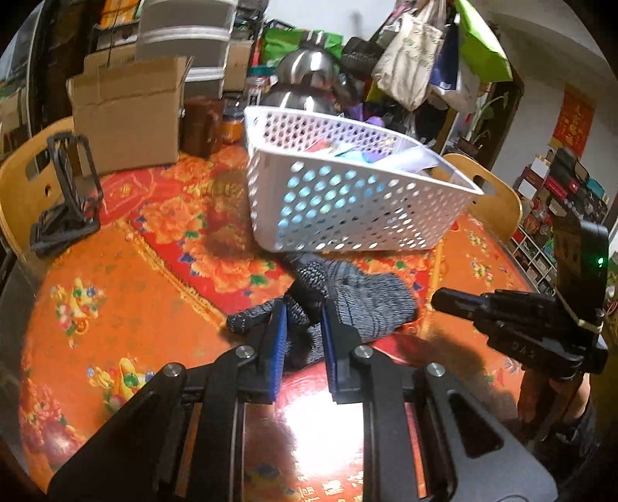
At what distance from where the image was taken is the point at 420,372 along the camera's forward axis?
0.067 metres

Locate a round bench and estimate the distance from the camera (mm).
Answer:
(116, 278), 191 mm

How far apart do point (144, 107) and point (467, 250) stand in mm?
623

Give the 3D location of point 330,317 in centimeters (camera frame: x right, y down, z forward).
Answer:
(1.2, 3.2, 10.1)

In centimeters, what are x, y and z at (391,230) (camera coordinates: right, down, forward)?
(10.2, -1.7, 25.7)

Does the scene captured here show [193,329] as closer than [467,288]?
Yes

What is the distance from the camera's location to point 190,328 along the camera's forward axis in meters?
0.181

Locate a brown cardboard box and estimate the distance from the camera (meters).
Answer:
(128, 116), 0.269 meters

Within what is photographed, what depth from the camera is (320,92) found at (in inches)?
15.31

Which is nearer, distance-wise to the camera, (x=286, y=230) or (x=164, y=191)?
(x=286, y=230)

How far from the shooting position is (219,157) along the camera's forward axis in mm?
429

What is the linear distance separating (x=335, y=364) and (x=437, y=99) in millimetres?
1173

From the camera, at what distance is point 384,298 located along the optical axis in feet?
0.688

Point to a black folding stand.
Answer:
(70, 193)

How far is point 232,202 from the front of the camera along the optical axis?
326 mm

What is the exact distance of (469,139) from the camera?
1.830 m

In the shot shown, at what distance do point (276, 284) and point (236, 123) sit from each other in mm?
391

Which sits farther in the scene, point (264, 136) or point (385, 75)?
point (385, 75)

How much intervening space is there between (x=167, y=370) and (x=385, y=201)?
8.55 inches

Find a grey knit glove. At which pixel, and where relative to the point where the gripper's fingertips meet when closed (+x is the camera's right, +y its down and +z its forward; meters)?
[359, 301], offset (0.050, 0.014, 0.069)

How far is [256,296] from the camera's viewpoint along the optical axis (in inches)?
8.76
